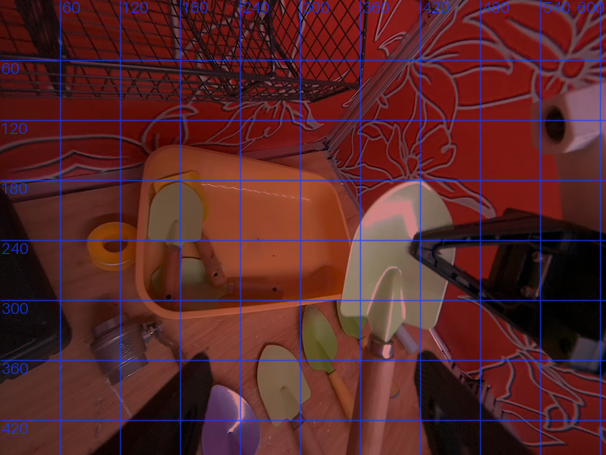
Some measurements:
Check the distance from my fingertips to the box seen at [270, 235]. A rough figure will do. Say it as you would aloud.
forty-one centimetres
